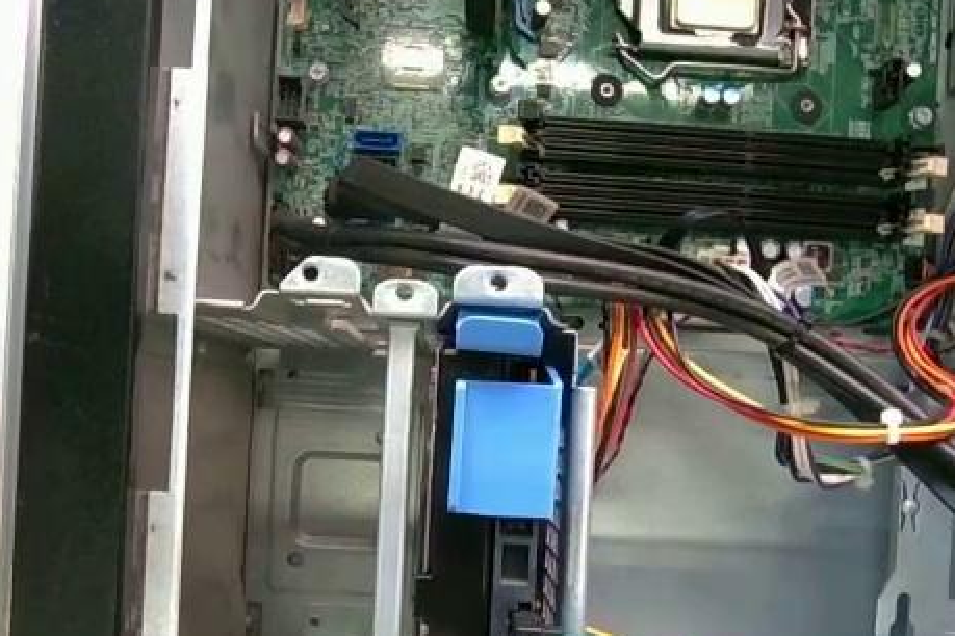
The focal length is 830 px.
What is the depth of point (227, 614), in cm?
27.5
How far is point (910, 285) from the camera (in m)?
0.301
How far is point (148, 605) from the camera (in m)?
0.147
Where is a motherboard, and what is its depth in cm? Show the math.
Pixel: (702, 67)
Edges: (278, 98), (935, 111)
Size in the image = √((935 − 278)² + (111 − 98)²) = 657 px
True size ≈ 24.1 cm
Depth = focal length × true size / size in the image = 830 × 24.1 / 657 = 30.4 cm
